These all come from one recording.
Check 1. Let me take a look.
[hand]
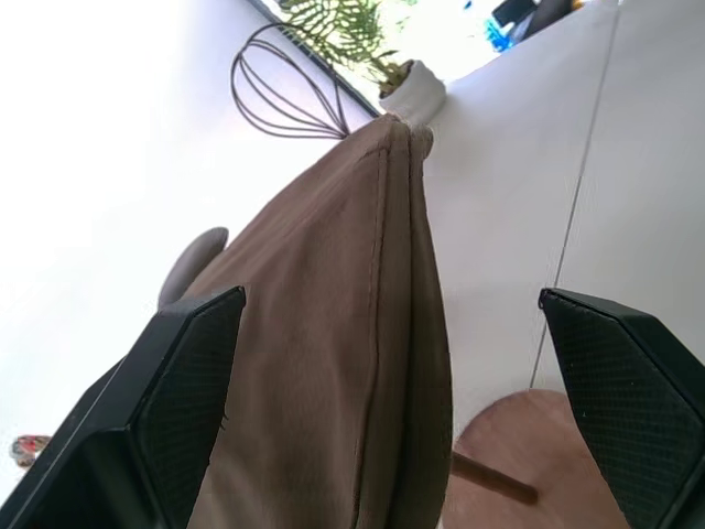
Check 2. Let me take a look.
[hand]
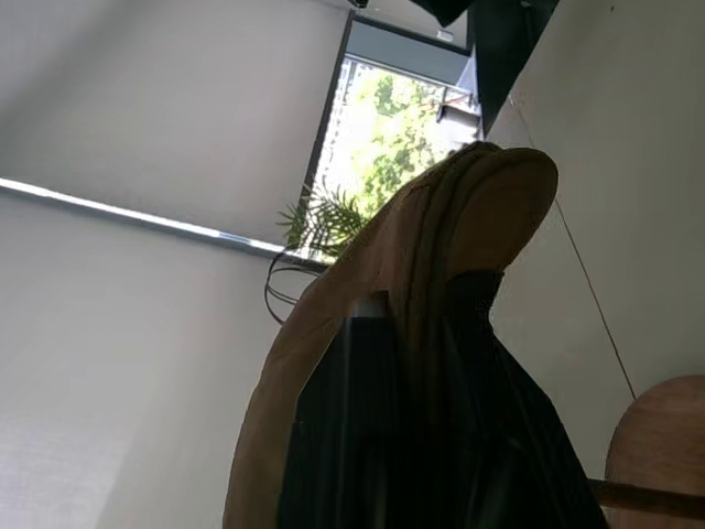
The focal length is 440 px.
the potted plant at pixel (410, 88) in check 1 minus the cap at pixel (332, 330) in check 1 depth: 56.5 centimetres
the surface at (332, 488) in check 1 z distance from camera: 8.8 centimetres
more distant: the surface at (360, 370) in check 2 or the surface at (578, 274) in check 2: The surface at (578, 274) in check 2
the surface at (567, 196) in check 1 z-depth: 38.9 centimetres
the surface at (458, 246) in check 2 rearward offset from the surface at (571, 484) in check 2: 2.6 centimetres
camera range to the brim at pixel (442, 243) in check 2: 8.5 centimetres
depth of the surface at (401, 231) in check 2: 8.8 centimetres
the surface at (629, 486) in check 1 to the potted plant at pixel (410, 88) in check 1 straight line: 68.2 centimetres
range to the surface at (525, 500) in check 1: 25.1 centimetres
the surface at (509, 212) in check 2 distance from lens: 9.1 centimetres
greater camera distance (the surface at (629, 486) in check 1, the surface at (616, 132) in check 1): The surface at (616, 132) in check 1
